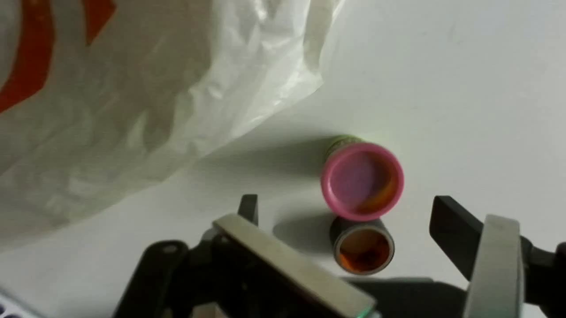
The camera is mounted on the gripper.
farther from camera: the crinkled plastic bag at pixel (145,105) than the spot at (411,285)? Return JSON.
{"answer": true}

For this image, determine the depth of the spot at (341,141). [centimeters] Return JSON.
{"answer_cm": 23.3}

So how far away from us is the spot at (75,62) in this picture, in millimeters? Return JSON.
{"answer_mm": 172}

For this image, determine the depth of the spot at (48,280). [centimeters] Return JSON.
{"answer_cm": 28.5}

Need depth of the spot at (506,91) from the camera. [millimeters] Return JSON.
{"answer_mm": 228}

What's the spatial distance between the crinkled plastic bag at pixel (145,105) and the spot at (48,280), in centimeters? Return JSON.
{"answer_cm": 22.7}

